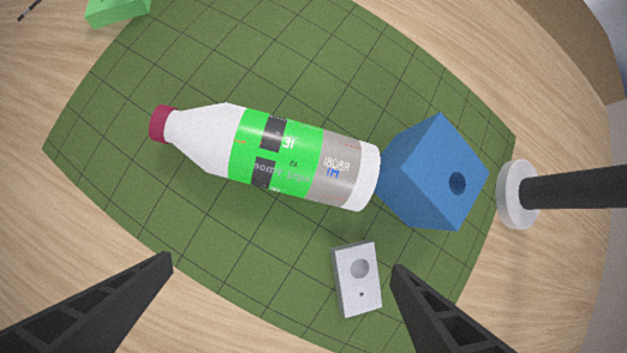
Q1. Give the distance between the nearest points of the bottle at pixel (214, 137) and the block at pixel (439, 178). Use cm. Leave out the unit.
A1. 0.7

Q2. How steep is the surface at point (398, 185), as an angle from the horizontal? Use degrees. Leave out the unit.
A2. 90

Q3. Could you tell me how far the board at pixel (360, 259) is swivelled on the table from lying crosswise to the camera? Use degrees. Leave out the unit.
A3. 80

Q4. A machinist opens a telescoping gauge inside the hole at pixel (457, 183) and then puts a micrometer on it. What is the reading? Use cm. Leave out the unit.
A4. 1.8

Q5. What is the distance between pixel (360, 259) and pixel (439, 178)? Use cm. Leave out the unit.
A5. 10.1

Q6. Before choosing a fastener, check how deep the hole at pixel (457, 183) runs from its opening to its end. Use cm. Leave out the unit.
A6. 1.2

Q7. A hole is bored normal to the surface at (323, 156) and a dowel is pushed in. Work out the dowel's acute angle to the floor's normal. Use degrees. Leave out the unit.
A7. 2

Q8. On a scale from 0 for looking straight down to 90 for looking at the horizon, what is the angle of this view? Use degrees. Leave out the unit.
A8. 13

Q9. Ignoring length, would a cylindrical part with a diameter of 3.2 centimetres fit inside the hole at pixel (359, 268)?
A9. No.

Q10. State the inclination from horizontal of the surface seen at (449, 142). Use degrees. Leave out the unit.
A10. 0

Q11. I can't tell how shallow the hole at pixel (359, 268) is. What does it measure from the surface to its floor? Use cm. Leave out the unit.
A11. 1.0

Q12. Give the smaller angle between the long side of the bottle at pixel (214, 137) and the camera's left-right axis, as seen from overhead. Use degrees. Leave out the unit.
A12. 14

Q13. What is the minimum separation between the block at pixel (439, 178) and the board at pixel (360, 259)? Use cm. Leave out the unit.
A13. 3.7

